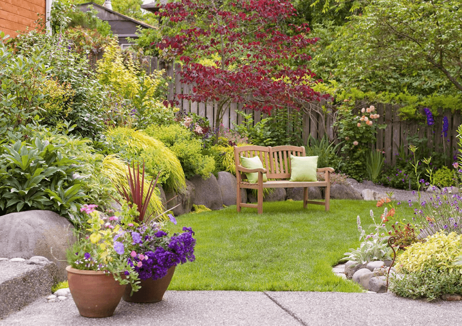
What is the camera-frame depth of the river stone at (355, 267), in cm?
409.0
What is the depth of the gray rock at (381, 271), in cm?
384.8
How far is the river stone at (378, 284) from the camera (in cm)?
367.6
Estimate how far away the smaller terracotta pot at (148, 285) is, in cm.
317.6
